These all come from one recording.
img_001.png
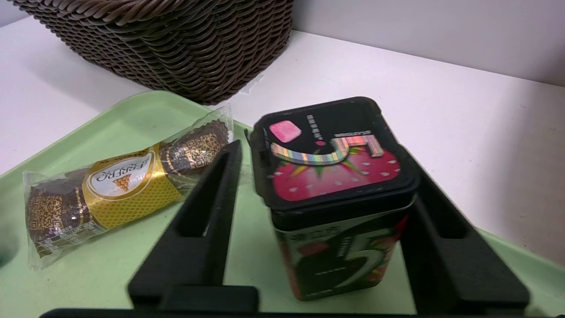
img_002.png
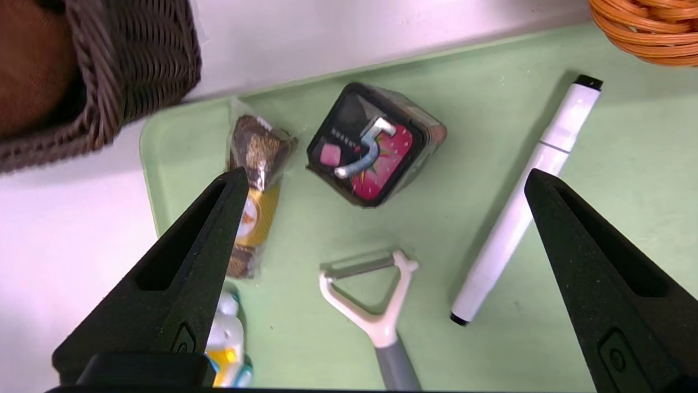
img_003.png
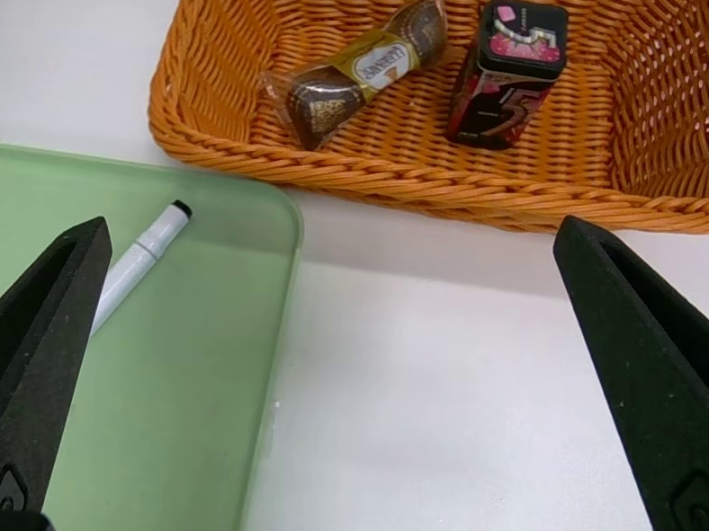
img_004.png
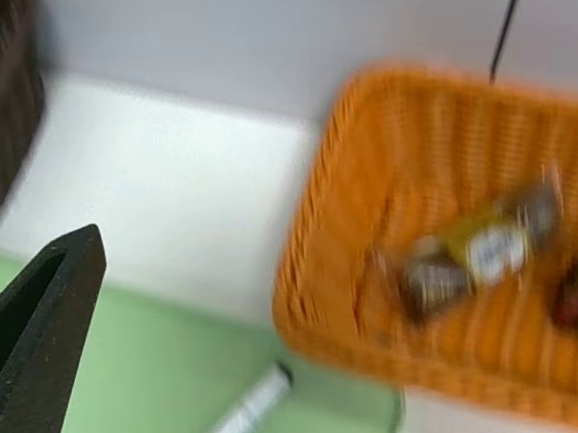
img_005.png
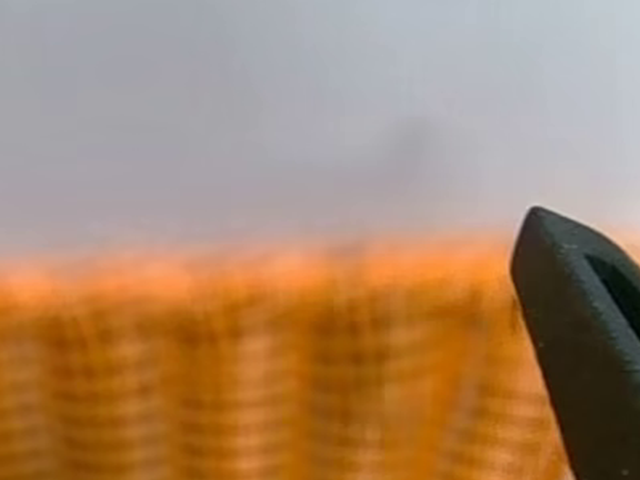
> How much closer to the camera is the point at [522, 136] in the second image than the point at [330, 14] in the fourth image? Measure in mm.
204mm
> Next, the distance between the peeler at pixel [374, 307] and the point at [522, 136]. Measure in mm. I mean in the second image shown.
about 145mm
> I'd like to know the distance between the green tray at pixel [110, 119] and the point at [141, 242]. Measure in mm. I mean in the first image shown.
about 128mm
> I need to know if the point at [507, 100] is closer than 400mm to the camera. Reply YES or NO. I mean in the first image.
YES
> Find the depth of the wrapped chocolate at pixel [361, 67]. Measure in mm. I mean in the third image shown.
about 352mm
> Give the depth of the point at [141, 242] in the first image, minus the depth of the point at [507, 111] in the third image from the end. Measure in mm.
-178mm
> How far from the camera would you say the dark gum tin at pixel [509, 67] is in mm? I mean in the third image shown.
about 309mm
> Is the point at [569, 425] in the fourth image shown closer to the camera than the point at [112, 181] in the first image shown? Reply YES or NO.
NO
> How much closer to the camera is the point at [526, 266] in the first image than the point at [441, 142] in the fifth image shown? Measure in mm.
60mm
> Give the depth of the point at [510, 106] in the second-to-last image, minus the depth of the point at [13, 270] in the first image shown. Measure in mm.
250mm
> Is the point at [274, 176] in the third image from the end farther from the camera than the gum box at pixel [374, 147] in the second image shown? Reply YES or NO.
YES
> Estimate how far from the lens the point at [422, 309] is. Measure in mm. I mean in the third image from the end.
about 355mm
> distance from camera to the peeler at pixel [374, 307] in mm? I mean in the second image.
about 253mm
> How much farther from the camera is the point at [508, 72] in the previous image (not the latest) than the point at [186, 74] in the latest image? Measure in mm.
229mm
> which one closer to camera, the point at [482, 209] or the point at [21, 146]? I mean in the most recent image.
the point at [21, 146]
